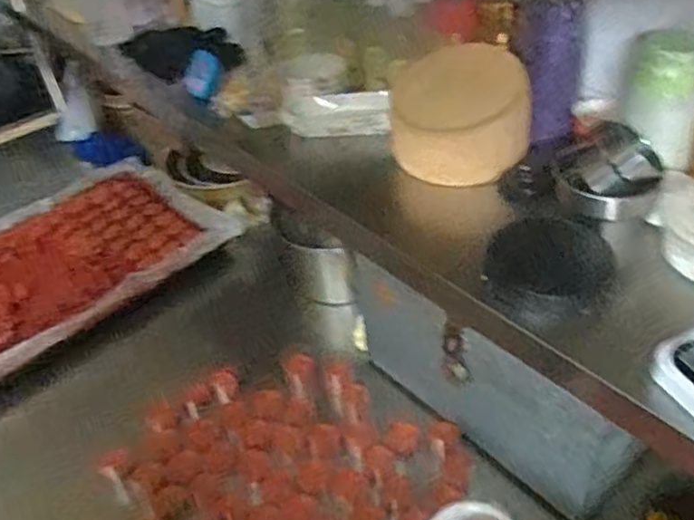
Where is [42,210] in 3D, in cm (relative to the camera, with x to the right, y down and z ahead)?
(-58.7, -9.6, 124.1)

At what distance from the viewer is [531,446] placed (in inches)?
27.40

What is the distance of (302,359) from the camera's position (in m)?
0.908

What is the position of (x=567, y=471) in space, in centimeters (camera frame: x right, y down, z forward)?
(23.1, 22.1, 66.7)

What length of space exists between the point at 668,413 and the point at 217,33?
84.2 centimetres

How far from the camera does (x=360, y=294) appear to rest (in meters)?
1.011

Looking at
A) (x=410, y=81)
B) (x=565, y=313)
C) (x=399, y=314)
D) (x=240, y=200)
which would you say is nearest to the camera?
(x=565, y=313)

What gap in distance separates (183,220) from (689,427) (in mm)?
937

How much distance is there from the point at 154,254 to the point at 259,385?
0.377m

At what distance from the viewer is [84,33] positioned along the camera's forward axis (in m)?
1.216

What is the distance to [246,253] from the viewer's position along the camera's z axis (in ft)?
3.729

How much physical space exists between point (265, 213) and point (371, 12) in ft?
1.571

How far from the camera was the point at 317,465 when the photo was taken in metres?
0.796

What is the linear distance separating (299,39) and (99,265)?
57.0cm

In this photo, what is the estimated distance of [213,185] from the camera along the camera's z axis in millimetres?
1196

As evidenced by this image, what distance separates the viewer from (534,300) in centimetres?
54.6

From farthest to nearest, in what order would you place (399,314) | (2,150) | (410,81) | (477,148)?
(2,150) > (399,314) > (410,81) > (477,148)

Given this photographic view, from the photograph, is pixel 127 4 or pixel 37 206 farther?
pixel 37 206

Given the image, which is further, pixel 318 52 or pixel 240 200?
pixel 240 200

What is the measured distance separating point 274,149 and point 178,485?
0.436m

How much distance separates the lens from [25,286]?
110.7 cm

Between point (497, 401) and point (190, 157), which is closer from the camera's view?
point (497, 401)

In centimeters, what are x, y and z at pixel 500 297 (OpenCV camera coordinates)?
(13.4, 3.3, 55.5)
